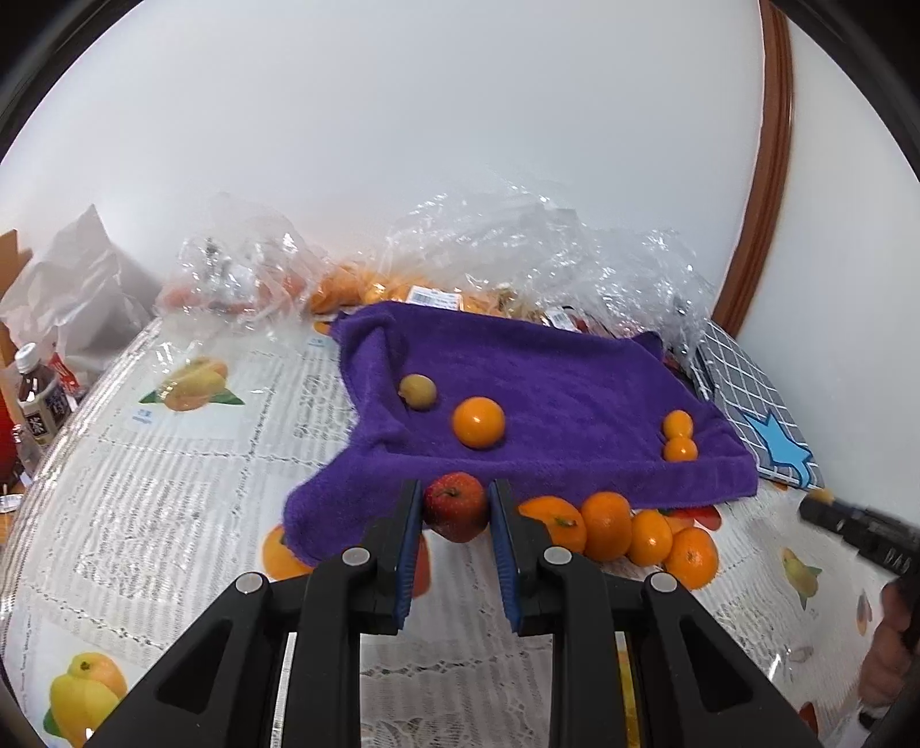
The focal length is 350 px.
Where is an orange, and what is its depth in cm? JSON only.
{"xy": [563, 521], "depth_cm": 15.8}
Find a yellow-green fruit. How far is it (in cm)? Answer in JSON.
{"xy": [420, 393], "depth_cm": 24.4}
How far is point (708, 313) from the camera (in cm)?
38.0
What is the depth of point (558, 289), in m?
0.423
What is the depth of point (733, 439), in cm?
26.5
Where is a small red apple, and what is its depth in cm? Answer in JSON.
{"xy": [455, 510], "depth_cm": 11.0}
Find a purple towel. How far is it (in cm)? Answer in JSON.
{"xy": [586, 403], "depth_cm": 31.8}
